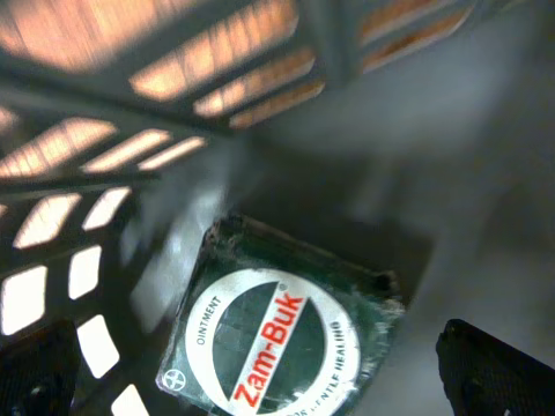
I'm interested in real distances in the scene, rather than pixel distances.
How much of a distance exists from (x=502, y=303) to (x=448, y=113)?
0.227 feet

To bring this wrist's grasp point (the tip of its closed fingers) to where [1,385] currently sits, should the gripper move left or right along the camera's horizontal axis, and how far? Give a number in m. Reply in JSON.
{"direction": "left", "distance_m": 0.046}

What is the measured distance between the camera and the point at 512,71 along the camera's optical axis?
4.85 inches

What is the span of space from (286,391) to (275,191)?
0.225ft

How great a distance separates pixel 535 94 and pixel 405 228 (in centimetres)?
5.8

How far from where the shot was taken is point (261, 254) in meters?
0.122

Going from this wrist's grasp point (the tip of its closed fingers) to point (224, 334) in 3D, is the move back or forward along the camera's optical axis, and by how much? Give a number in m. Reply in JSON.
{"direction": "forward", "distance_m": 0.030}

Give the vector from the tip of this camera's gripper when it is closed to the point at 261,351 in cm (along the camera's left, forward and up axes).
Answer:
(-0.1, 2.9, -1.4)

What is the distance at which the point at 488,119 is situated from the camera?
12.6 cm

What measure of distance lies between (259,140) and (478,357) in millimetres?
92

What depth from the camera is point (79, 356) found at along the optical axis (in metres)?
0.094

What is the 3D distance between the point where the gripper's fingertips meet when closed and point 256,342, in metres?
0.031

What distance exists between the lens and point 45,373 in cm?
8.1

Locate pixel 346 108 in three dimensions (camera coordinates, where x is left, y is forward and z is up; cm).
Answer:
(-2.3, 13.0, 3.4)

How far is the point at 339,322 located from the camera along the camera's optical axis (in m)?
0.120

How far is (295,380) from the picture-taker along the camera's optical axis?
0.406 ft

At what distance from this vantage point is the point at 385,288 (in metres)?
0.127

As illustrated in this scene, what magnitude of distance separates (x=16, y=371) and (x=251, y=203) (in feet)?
0.285

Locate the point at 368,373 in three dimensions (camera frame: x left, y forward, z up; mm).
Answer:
(-29, 121, -53)

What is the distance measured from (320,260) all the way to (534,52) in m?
0.094

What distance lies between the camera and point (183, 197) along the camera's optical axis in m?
0.141

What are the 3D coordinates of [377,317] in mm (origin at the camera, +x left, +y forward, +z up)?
(-31, 118, -34)
